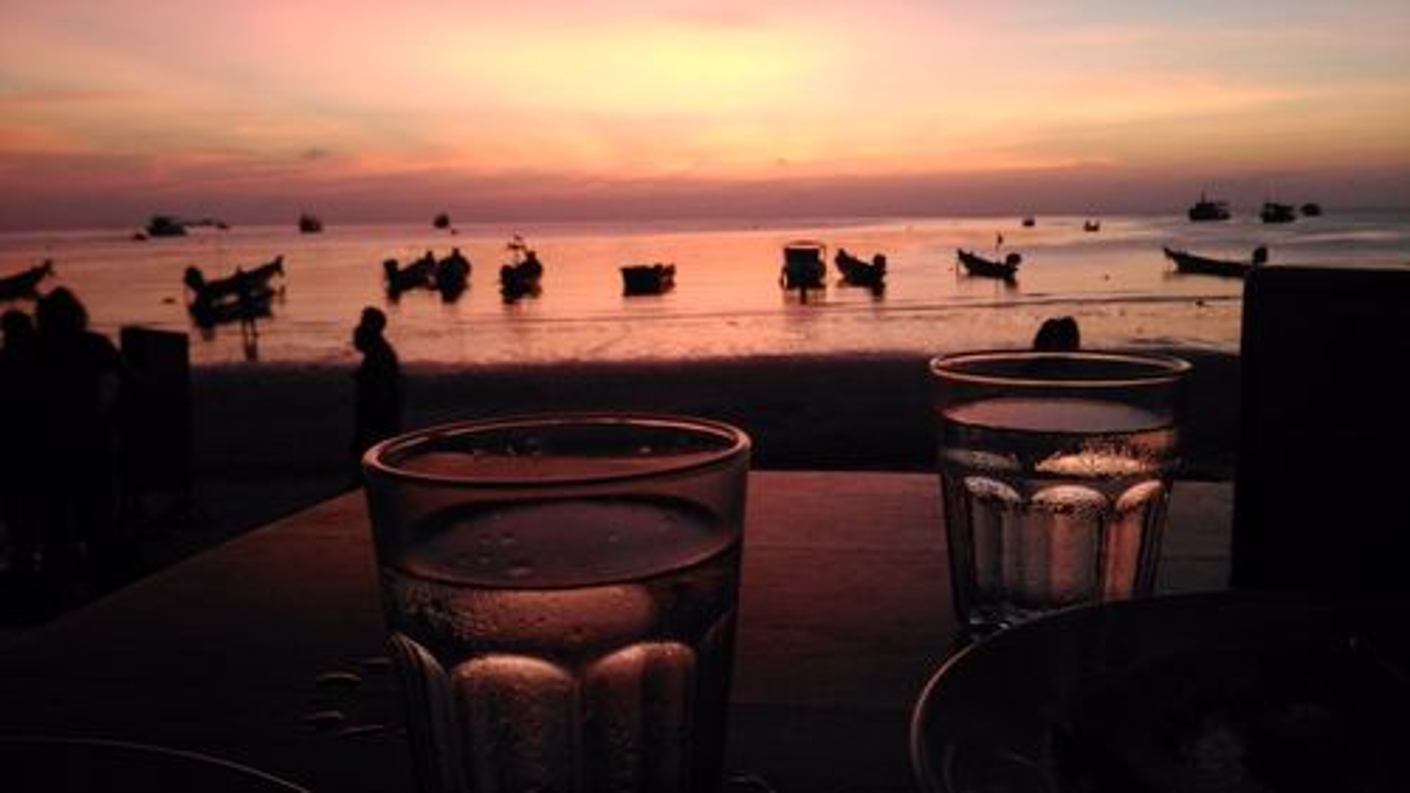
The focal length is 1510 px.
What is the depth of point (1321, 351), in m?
0.404
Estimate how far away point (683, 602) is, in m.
0.341
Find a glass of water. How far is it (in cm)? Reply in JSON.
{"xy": [1053, 478], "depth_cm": 41.0}
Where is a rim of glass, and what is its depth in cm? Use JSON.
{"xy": [556, 419], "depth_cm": 35.9}
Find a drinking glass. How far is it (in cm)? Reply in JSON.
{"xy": [562, 596], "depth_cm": 33.7}
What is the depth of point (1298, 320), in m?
0.404
